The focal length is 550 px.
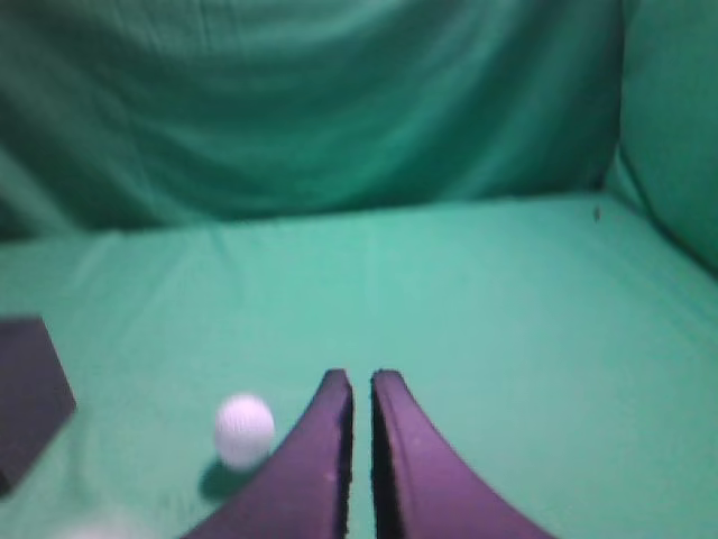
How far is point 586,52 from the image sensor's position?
0.662 metres

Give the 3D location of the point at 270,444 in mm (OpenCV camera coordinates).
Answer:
(-59, 127, 359)

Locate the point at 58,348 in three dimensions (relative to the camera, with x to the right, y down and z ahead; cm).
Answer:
(-28.1, 9.2, 51.6)

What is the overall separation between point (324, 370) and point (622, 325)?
24.3 cm

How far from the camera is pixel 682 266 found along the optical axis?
1.693 ft

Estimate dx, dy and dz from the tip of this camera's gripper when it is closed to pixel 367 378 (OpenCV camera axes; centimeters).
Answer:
(0.6, 7.4, 29.9)

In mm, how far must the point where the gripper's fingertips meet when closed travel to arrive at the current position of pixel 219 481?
269

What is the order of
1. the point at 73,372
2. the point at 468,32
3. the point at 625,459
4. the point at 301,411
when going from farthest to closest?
1. the point at 468,32
2. the point at 73,372
3. the point at 301,411
4. the point at 625,459

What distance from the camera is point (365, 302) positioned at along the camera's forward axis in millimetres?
523

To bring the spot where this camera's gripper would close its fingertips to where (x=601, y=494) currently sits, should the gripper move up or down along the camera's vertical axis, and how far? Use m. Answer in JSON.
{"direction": "down", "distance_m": 0.111}

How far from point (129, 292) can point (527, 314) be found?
41.6cm

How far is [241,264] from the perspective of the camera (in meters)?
0.632

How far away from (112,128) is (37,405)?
0.437 m

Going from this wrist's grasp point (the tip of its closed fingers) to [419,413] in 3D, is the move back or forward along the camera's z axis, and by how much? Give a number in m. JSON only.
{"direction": "back", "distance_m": 0.027}

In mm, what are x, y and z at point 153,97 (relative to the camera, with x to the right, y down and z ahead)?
(-264, -193, 703)

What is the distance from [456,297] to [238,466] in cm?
25.3

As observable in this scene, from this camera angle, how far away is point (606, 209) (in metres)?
0.650

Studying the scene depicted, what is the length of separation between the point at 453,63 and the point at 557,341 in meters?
0.382

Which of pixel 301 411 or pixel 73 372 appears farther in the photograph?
pixel 73 372

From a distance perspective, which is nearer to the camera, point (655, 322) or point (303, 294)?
point (655, 322)

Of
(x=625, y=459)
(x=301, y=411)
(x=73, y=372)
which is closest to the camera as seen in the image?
(x=625, y=459)

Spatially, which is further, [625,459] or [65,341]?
[65,341]

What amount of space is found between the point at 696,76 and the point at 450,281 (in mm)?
295

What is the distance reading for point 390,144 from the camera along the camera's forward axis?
0.719m

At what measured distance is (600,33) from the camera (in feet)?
2.139

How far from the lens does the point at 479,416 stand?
372 mm

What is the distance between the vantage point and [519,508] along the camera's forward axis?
308mm
